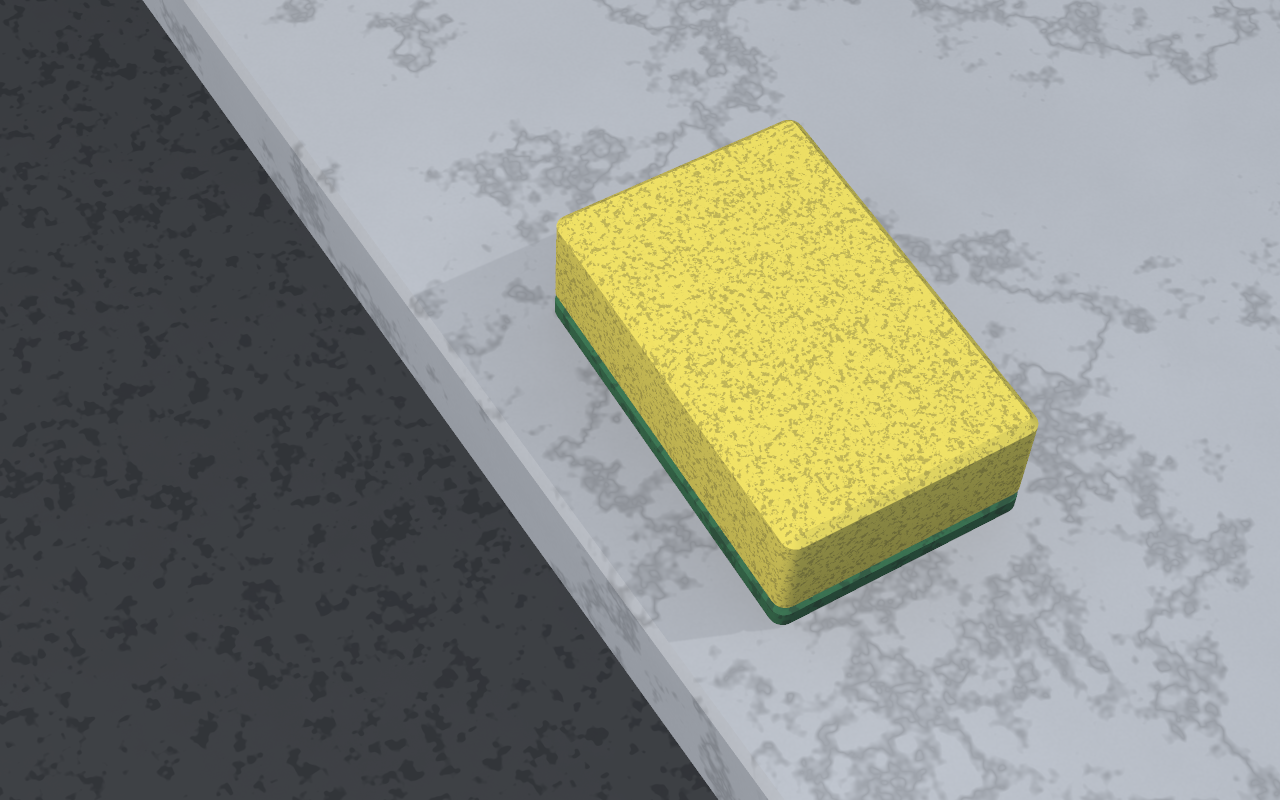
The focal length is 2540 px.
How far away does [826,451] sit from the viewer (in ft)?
1.660

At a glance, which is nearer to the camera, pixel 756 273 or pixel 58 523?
pixel 756 273

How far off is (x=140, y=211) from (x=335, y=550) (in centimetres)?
28.0

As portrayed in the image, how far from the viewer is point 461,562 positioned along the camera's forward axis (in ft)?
4.784

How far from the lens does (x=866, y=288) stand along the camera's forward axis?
529 millimetres

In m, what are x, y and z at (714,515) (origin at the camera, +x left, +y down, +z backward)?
(-0.015, 0.024, -0.524)

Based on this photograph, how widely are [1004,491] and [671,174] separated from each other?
98 mm

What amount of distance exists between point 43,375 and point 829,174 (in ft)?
3.452

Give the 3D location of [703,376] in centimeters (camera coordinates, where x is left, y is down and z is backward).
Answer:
(-1.3, -0.5, -51.5)

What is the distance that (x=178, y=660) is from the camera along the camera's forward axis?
1415 millimetres

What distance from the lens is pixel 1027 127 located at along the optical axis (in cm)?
59.9

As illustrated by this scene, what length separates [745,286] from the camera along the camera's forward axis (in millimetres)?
528

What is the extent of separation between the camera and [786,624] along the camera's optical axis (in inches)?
20.46

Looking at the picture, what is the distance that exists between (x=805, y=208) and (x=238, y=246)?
42.50 inches

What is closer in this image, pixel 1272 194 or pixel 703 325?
pixel 703 325

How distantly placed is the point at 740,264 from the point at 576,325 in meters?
0.043

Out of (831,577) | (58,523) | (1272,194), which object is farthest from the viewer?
(58,523)

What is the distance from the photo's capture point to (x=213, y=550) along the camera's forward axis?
4.778 feet

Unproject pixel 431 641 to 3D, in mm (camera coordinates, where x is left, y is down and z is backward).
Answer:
(117, 136, -1428)

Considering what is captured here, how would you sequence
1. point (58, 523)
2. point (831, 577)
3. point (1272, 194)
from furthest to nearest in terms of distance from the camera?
1. point (58, 523)
2. point (1272, 194)
3. point (831, 577)

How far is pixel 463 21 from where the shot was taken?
61.1 cm

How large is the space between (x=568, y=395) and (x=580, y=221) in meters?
0.040
